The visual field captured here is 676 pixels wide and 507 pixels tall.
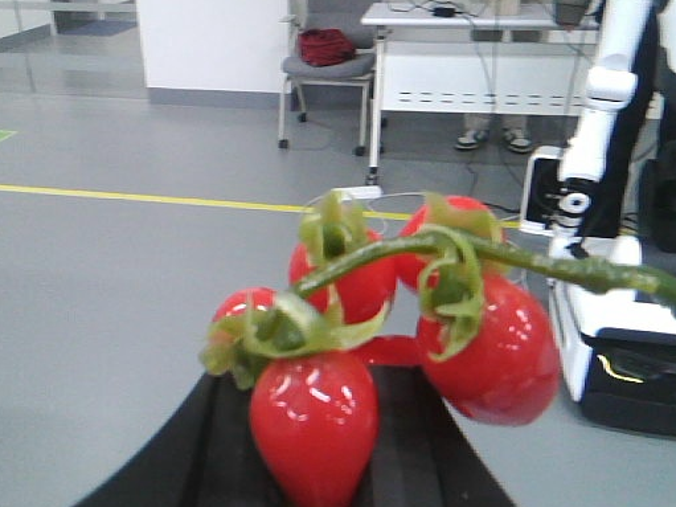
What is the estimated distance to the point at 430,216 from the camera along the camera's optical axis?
0.376 feet

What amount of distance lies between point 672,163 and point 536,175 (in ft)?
3.539

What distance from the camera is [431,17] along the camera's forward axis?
274.1cm

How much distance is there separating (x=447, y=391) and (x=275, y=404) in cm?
2.8

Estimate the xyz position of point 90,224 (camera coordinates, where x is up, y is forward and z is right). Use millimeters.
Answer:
(125, 2763, -1057)

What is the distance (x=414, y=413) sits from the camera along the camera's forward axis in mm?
101

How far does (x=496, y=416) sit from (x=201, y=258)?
8.026 ft

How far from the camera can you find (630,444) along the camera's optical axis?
1.630 metres

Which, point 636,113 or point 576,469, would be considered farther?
point 636,113

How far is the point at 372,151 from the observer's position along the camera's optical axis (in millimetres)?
3072

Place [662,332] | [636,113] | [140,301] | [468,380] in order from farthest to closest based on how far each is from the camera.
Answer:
[140,301], [636,113], [662,332], [468,380]

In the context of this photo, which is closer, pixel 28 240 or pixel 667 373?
pixel 667 373

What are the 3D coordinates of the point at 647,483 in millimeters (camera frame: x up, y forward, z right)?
(-518, 1520, 695)

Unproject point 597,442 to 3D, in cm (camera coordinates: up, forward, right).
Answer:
(-45.9, 163.3, 62.8)

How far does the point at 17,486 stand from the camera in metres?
1.503

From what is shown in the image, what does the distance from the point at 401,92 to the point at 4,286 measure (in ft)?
6.036

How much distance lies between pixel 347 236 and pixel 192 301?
216.8 cm

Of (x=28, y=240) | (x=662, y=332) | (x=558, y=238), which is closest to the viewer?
(x=662, y=332)

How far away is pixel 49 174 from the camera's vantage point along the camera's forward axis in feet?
10.820

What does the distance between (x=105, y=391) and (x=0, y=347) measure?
43.1 cm

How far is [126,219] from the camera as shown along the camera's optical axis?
2.805 m

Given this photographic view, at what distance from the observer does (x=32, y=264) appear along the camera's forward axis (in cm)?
244.3

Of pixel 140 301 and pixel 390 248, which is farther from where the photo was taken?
pixel 140 301
